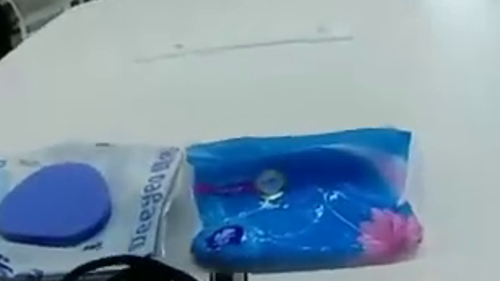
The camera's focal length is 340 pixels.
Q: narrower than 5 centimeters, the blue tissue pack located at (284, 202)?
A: No.
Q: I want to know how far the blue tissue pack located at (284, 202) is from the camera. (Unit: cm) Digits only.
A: 19.1
